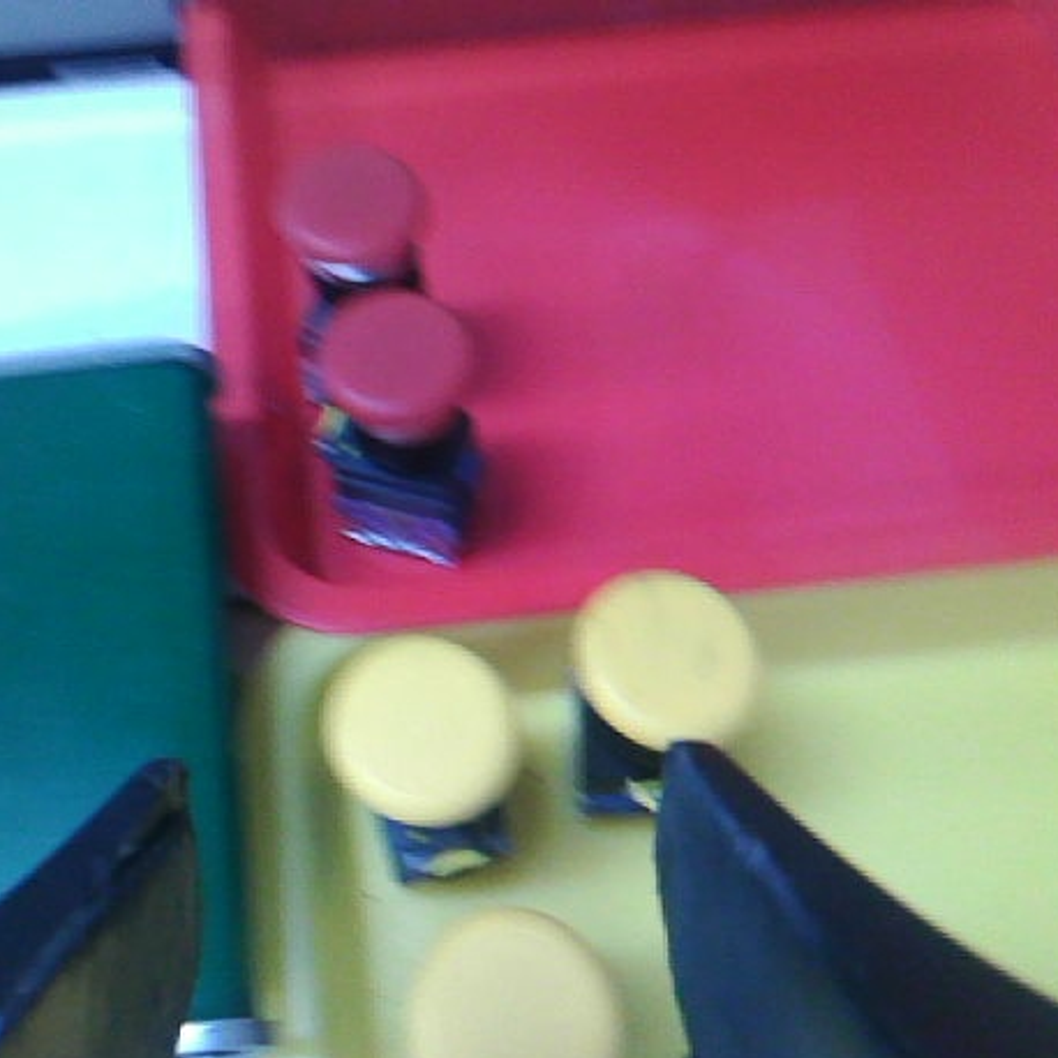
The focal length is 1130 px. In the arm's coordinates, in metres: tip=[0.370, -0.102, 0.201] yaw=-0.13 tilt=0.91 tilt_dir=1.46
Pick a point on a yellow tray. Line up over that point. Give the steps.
Yellow tray: at (936, 784)
Going straight down, the gripper lands at: (463, 1007)
Offset right in the picture: about 0.125 m
Offset up in the picture: about 0.065 m
Picture right, in the arm's axes = (cos(yaw), sin(yaw)) = (cos(-0.13), sin(-0.13)) = (0.992, -0.130)
Picture up, in the arm's axes = (-sin(yaw), cos(yaw)) = (0.130, 0.992)
Move = offset right * picture right + offset up * picture up = 0.125 * (0.992, -0.130) + 0.065 * (0.130, 0.992) = (0.132, 0.048) m
Target = tip + move = (0.370, -0.102) + (0.132, 0.048) = (0.502, -0.054) m
Length of the move = sqrt(0.132^2 + 0.048^2) = 0.140 m
Lined up already (within 0.02 m)? 0.140 >= 0.02, so no
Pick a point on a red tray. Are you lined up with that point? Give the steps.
Red tray: at (798, 301)
Going straight down, the gripper lands at: (463, 1007)
Offset right in the picture: about 0.113 m
Offset up in the picture: about 0.221 m
Picture right, in the arm's axes = (cos(yaw), sin(yaw)) = (cos(-0.13), sin(-0.13)) = (0.992, -0.130)
Picture up, in the arm's axes = (-sin(yaw), cos(yaw)) = (0.130, 0.992)
Move = offset right * picture right + offset up * picture up = 0.113 * (0.992, -0.130) + 0.221 * (0.130, 0.992) = (0.141, 0.205) m
Target = tip + move = (0.370, -0.102) + (0.141, 0.205) = (0.511, 0.103) m
Length of the move = sqrt(0.141^2 + 0.205^2) = 0.249 m
Lined up (within 0.02 m)? 0.249 >= 0.02, so no
